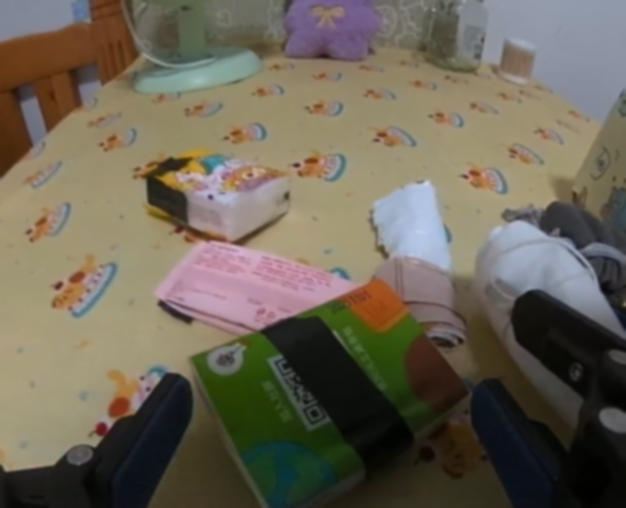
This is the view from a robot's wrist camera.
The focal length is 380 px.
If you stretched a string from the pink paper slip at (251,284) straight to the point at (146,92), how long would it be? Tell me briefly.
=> Around 15 inches, point to point.
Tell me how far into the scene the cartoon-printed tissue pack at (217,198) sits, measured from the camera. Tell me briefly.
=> 7 inches from the camera.
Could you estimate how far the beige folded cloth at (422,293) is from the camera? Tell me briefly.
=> 6 inches from the camera.
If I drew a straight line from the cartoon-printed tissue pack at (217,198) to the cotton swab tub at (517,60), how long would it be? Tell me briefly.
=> Around 22 inches.
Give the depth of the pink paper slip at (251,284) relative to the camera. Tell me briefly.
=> Somewhere near 6 inches.
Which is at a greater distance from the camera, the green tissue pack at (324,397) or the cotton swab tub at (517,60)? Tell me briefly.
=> That's the cotton swab tub.
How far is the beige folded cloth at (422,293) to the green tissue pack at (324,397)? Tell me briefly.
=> I get 3 inches.
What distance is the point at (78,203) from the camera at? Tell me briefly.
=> 9 inches.
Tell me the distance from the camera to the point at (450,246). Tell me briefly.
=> 8 inches.
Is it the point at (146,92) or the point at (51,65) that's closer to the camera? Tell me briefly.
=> the point at (146,92)
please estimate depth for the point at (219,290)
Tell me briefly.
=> Maybe 6 inches.
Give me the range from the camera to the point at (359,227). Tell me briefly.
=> Its depth is about 8 inches.
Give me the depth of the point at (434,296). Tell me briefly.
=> About 6 inches.
